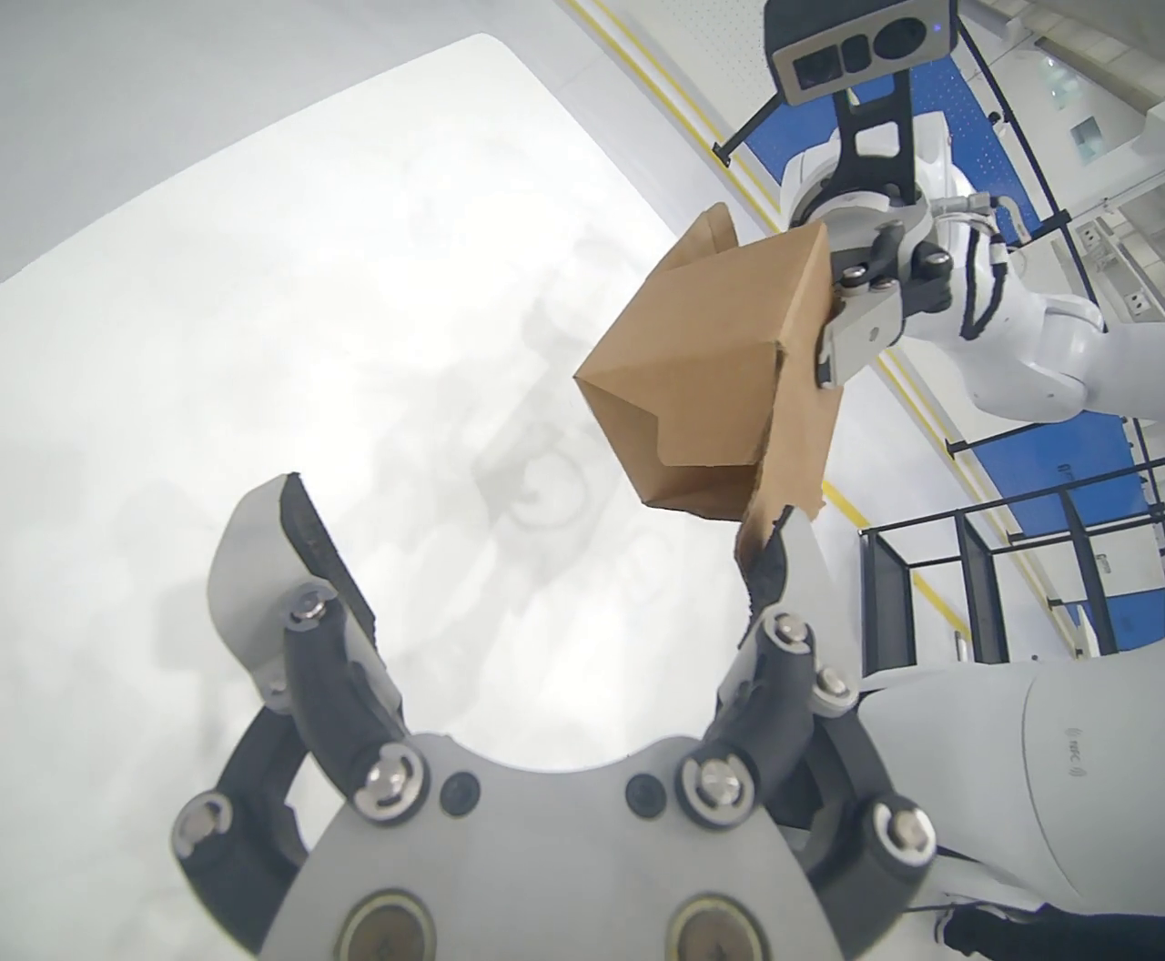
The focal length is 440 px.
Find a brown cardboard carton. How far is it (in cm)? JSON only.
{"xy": [710, 405], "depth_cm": 14.7}
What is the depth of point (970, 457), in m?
2.952
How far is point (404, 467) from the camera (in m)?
0.263
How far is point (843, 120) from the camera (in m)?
0.201
